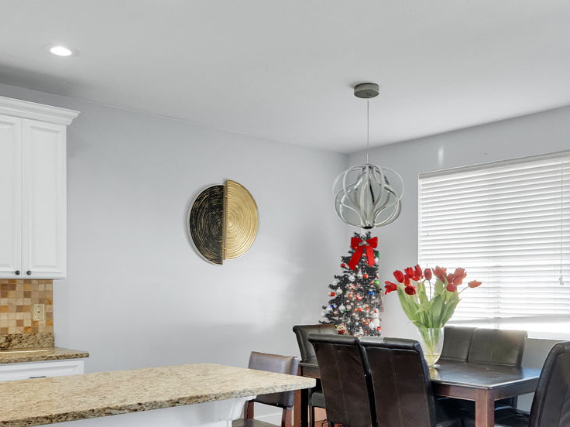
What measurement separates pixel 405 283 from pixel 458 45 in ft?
5.10

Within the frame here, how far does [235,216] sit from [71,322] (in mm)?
1728

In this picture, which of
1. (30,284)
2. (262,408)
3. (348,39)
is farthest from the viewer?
(262,408)

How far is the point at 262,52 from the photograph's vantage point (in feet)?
12.8

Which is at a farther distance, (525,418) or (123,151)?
(123,151)

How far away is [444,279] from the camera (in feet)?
14.0

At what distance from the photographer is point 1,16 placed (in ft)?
11.3

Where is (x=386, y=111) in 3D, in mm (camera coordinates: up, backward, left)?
(747, -5093, -794)

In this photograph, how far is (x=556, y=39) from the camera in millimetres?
3602

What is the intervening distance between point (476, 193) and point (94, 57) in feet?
10.8

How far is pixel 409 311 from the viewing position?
4378mm

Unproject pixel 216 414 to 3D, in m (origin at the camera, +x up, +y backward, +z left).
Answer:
(-0.87, -2.65, 0.29)

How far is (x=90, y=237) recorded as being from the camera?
4.78 metres

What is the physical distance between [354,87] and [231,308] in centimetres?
220

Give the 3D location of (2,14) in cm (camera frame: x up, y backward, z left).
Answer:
(94, -342, 138)

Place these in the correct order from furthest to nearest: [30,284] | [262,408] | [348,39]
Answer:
[262,408] → [30,284] → [348,39]

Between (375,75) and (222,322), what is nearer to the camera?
(375,75)

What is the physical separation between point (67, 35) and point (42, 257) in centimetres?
139

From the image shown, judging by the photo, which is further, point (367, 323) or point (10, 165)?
point (367, 323)

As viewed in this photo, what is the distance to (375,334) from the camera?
5.93 metres

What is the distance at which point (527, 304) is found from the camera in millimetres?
5053

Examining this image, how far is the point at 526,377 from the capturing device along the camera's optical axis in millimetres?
3998

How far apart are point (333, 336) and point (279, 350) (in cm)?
89
